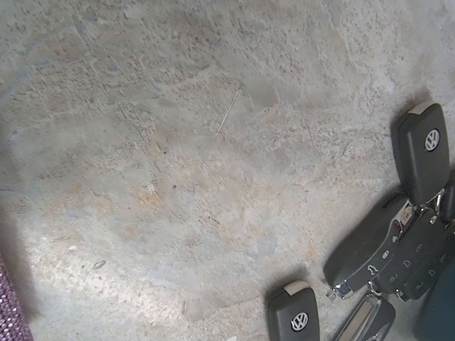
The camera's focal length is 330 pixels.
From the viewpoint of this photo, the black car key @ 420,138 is 201 mm away.
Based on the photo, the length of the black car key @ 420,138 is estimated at 64 mm.
